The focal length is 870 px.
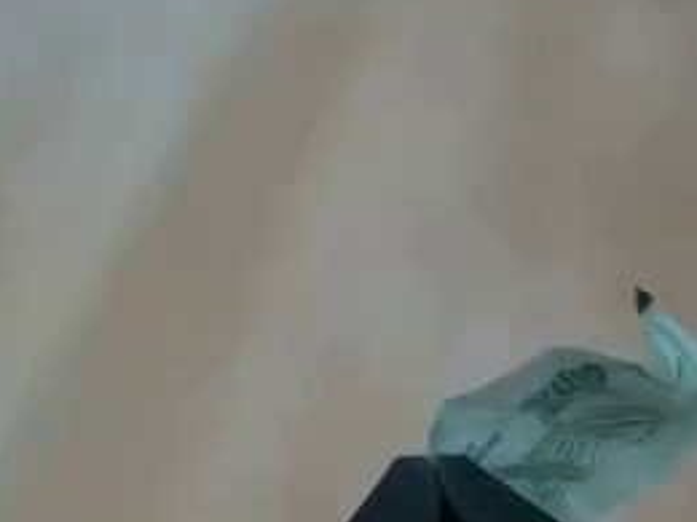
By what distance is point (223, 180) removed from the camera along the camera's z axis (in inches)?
10.32

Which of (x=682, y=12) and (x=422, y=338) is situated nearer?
(x=422, y=338)

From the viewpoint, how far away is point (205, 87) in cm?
29.1

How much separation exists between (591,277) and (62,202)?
157mm

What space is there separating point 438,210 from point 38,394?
0.117m

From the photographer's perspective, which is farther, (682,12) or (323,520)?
(682,12)

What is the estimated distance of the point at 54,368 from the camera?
0.743 feet

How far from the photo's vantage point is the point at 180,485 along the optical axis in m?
0.200

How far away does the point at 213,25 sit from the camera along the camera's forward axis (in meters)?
0.312

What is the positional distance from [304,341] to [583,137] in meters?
0.101

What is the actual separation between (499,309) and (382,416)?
1.63 inches

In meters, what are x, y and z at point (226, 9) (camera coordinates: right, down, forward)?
(-0.043, -0.089, 0.317)

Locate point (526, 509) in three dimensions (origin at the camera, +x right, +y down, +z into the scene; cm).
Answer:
(1.8, 2.5, 8.7)

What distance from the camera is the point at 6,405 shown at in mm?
221

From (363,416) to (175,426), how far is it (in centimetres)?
4.6

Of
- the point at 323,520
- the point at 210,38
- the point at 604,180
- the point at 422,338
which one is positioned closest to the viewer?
the point at 323,520

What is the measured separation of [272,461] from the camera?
200 mm

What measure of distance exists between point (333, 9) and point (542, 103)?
86 millimetres

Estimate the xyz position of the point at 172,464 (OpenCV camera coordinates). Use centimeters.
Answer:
(-4.2, 4.9, 20.3)

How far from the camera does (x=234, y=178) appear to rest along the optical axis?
26.2 cm

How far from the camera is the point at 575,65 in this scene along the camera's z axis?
0.272 metres

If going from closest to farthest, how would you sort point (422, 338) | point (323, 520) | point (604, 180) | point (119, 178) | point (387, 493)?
point (387, 493), point (323, 520), point (422, 338), point (604, 180), point (119, 178)

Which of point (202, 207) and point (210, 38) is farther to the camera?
point (210, 38)
